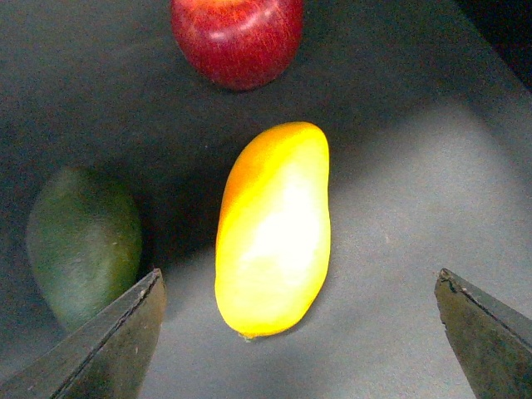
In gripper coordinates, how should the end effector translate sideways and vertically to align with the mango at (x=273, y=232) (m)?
Left by 0.004 metres; down by 0.020 metres
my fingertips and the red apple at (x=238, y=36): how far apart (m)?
0.134 metres
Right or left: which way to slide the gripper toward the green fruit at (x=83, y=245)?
Left
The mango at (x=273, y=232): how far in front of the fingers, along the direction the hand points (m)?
0.053 metres
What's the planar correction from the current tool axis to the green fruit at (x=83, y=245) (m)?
Left by 0.100 metres; down by 0.031 metres
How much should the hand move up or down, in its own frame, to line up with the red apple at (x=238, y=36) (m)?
Up by 0.059 metres
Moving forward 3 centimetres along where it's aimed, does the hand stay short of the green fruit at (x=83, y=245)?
Yes
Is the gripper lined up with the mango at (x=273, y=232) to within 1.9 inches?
Yes
